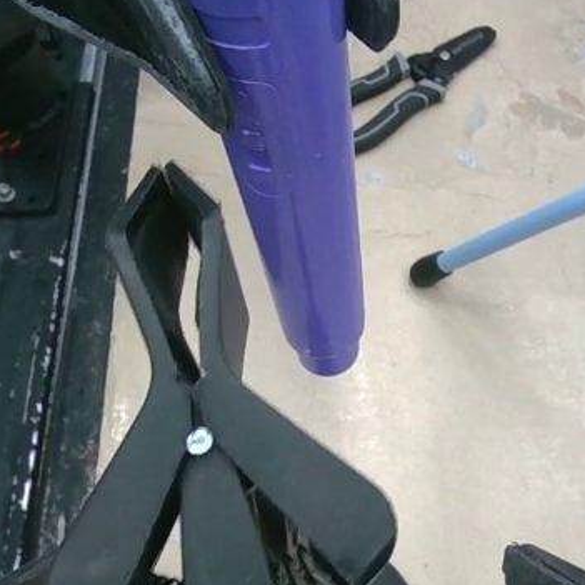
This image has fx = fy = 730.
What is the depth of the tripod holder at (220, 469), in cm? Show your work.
Physical span ≈ 4.3 cm
Opposite edges: (48, 577), (300, 430)
Apparent span = sqrt((300 - 48)^2 + (577 - 430)^2) = 292 px
Distance from the camera = focal length * physical span / apparent span = 730 * 4.3 / 292 = 10.8 cm
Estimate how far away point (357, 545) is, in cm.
10.1
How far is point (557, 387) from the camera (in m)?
0.445
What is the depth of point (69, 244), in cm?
51.5
